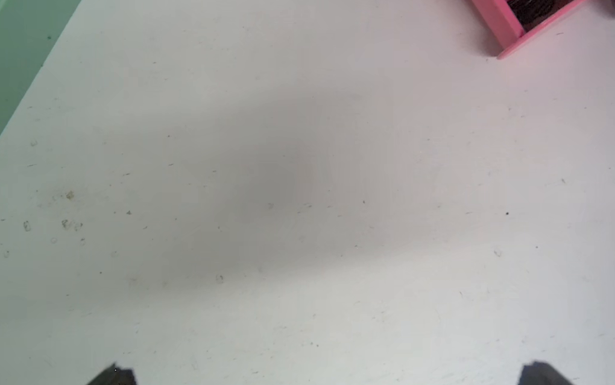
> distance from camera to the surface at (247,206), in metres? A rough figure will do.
Around 0.23 metres
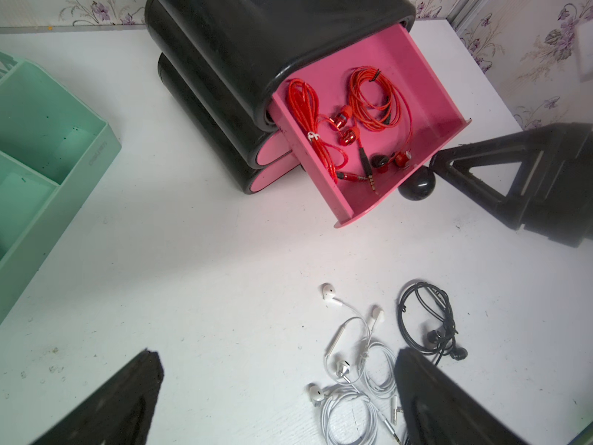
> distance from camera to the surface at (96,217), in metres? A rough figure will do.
Around 0.27 metres
